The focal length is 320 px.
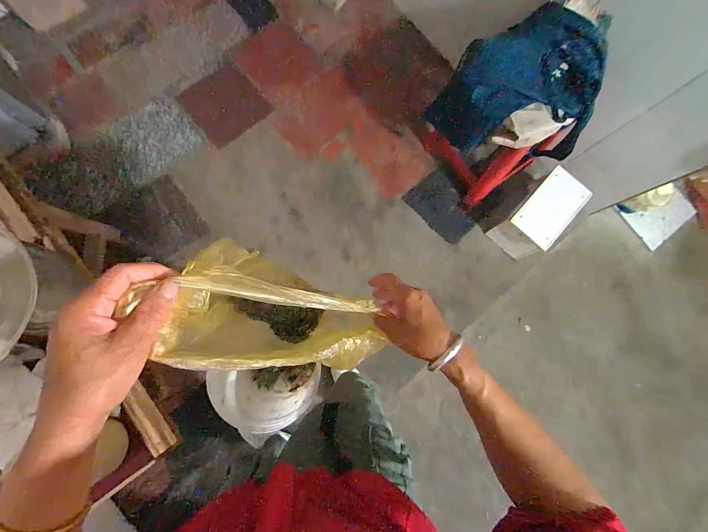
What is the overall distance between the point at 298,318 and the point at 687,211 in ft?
6.140

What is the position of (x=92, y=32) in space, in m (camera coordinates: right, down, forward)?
(-1.138, -1.015, 1.374)

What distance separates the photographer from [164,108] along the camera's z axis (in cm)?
132.2

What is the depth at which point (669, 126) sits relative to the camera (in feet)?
3.346

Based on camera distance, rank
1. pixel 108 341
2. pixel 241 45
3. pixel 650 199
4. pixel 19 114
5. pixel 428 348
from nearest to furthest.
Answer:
pixel 108 341
pixel 428 348
pixel 19 114
pixel 650 199
pixel 241 45

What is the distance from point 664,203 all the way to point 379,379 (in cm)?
138.7

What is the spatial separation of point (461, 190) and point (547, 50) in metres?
0.514

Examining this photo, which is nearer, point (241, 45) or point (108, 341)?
point (108, 341)

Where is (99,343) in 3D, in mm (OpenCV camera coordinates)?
(-172, 52, 213)

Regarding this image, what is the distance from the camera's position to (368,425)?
0.494m

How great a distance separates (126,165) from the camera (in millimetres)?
1289

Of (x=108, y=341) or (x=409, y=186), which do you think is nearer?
(x=108, y=341)

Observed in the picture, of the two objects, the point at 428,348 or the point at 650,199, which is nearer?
the point at 428,348

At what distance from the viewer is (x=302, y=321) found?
476mm

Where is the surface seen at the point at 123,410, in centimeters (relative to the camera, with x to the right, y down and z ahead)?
(-32.8, 20.5, 44.9)

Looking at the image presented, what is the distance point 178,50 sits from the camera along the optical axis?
1450 mm

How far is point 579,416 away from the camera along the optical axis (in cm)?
113.9

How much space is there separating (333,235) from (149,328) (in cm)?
115.3

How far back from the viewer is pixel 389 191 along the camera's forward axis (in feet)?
4.540

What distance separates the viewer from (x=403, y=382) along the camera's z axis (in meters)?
1.324

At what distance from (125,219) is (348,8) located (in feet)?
4.516

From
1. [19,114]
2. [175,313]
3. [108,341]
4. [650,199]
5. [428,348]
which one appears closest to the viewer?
[108,341]

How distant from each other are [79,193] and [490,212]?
65.63 inches
